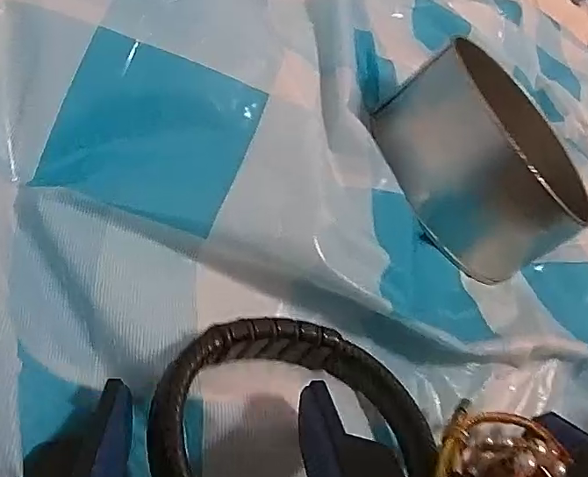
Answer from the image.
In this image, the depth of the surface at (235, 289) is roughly 149 mm.
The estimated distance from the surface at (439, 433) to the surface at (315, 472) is 76 mm.
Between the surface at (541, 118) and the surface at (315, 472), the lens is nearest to the surface at (315, 472).
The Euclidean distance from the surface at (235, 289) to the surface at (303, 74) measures 99 mm.
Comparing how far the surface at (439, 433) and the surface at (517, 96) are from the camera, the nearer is the surface at (439, 433).
